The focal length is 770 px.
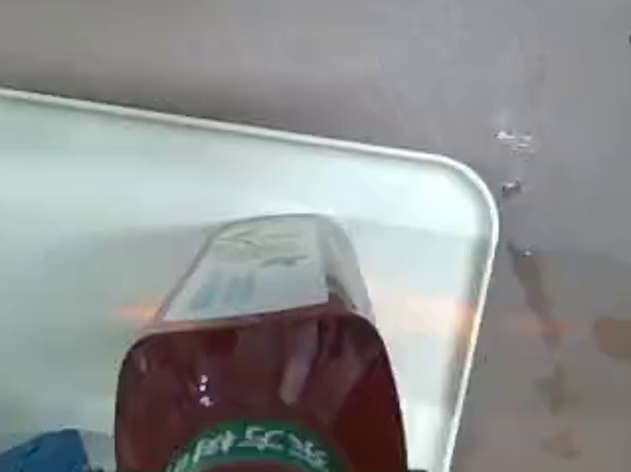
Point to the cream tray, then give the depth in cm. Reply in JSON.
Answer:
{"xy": [40, 277], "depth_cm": 35.1}

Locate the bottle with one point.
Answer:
(266, 417)

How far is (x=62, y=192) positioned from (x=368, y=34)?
0.505 feet

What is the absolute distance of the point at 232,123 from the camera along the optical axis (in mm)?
342

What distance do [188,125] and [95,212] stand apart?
5.8cm

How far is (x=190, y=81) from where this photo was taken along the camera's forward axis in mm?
339

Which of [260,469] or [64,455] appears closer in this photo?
[260,469]

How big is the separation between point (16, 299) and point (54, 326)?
0.070ft

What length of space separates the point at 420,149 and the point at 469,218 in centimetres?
3.9

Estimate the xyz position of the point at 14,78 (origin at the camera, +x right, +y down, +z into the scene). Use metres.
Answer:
(-0.133, -0.070, 0.337)

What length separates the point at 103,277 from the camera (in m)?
0.352

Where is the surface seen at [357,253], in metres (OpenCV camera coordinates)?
(0.019, 0.008, 0.352)

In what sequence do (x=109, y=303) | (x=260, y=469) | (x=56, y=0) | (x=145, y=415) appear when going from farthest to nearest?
(x=109, y=303) → (x=56, y=0) → (x=145, y=415) → (x=260, y=469)

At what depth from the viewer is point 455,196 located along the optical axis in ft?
1.146

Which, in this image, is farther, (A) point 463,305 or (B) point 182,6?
(A) point 463,305

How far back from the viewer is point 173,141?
1.122ft

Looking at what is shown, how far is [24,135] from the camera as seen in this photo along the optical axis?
1.115ft

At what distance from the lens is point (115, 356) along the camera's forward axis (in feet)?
1.177

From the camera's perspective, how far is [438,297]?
1.173 feet
